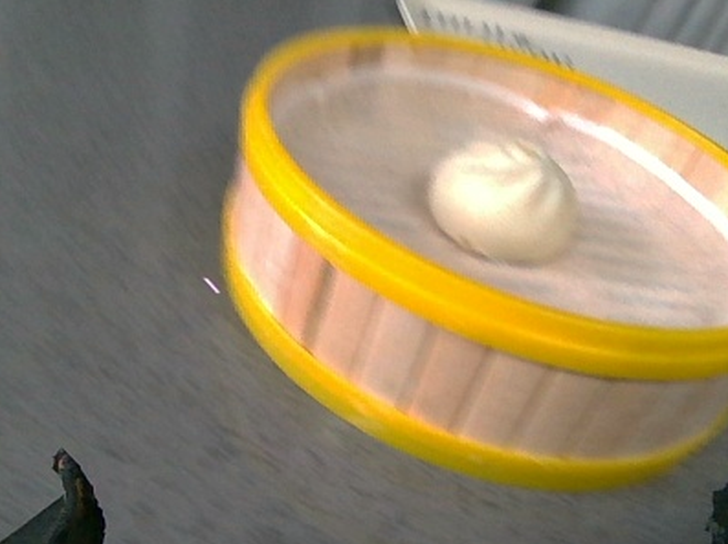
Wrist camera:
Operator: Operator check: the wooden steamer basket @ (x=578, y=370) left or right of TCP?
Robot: right
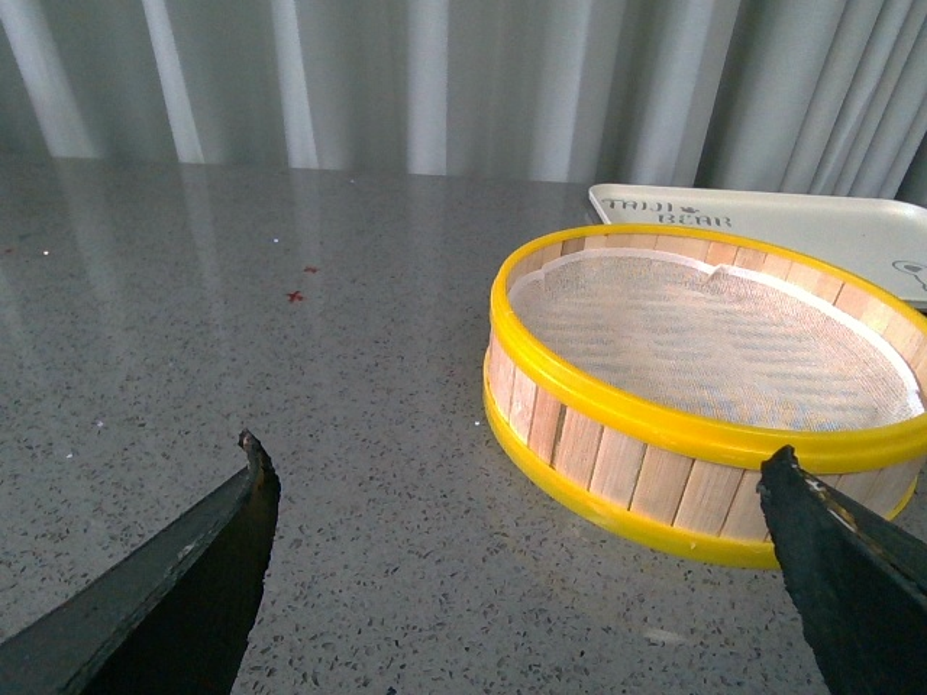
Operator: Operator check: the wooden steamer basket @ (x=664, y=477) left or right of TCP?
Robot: right
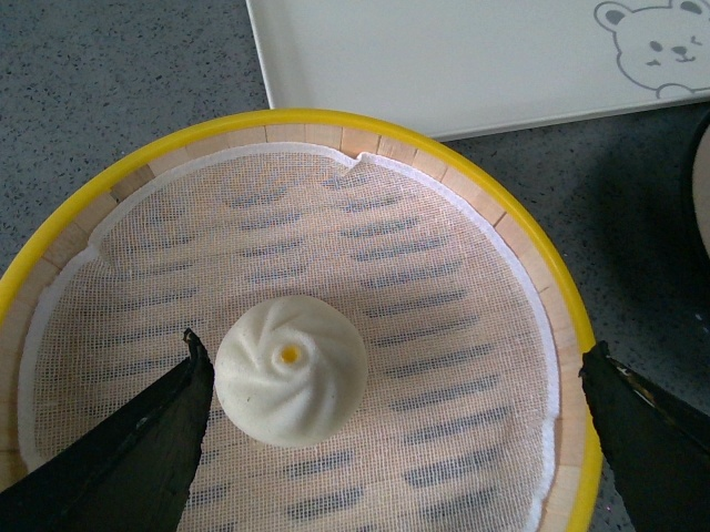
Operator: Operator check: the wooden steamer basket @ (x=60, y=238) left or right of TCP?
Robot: left
